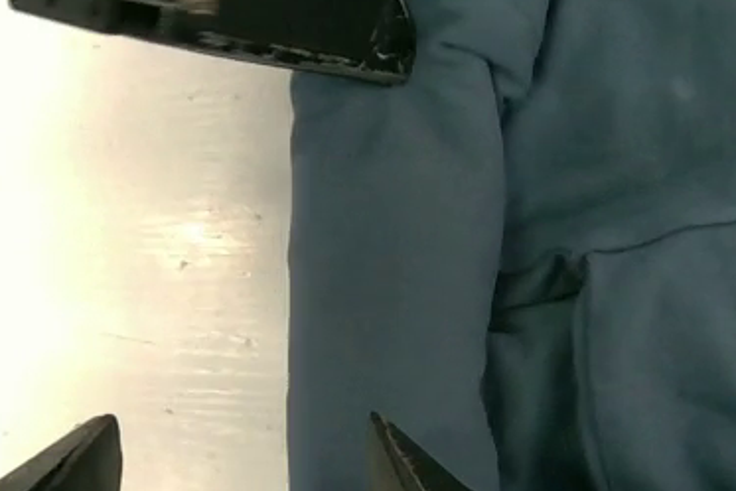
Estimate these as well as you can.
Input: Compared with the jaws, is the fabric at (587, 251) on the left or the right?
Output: right
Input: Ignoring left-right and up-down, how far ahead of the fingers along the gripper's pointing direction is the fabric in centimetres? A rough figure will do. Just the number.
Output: 7
